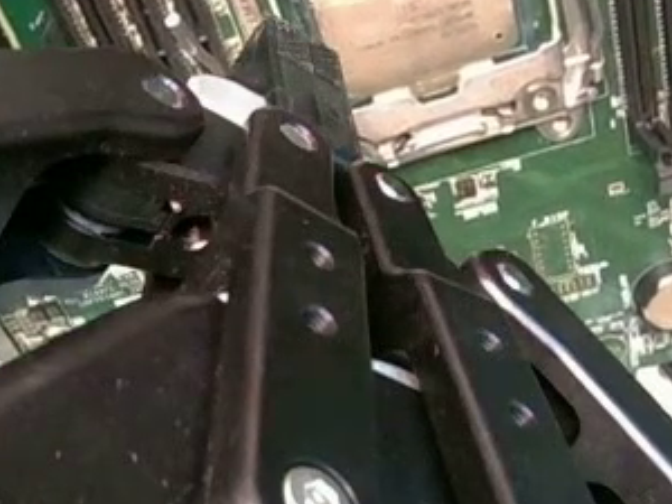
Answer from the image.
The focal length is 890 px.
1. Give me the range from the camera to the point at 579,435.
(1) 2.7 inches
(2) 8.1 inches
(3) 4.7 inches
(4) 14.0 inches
(3) 4.7 inches
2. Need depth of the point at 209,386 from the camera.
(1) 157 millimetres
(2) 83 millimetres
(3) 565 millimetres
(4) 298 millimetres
(2) 83 millimetres
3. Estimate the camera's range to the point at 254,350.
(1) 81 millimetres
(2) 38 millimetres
(1) 81 millimetres
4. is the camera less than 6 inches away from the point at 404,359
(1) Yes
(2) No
(1) Yes
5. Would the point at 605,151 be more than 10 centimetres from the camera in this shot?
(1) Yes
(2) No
(1) Yes
